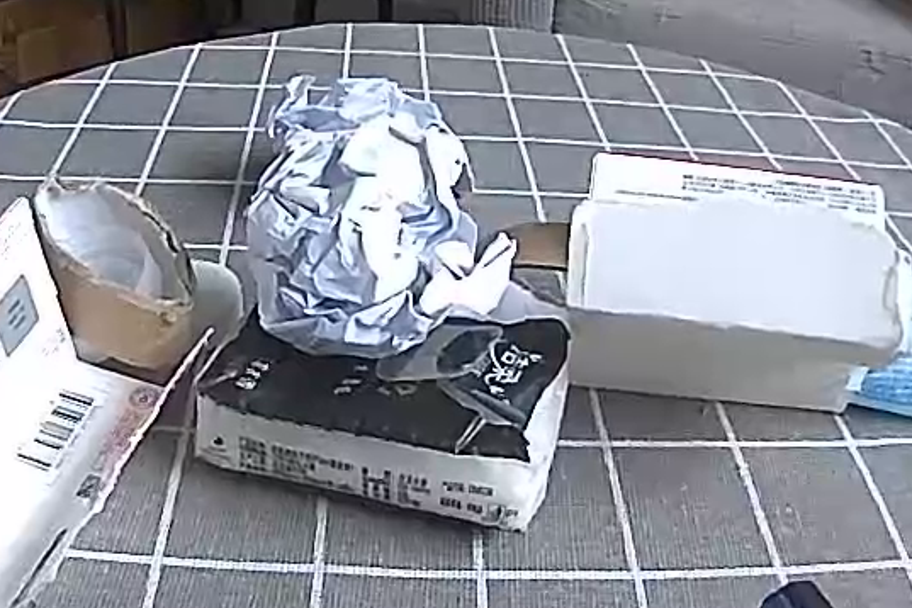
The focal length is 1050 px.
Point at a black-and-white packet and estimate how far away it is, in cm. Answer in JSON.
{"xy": [391, 416], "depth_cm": 21.0}
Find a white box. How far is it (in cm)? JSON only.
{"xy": [729, 289], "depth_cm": 20.3}
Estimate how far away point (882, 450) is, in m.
0.23
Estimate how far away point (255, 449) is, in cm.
21.5
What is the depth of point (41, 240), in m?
0.25
